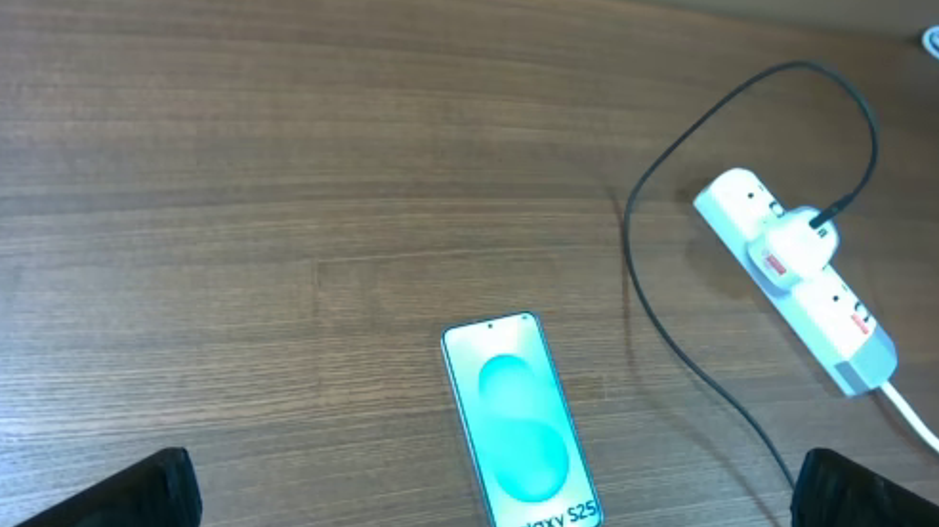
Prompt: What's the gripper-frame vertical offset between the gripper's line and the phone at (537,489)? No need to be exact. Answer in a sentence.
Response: Relative to where the jaws point in the wrist view, the phone at (537,489) is 9 inches down.

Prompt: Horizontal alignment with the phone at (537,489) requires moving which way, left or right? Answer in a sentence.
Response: The phone at (537,489) lies to the gripper's right.

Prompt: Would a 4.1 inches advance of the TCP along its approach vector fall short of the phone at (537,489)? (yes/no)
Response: Yes.

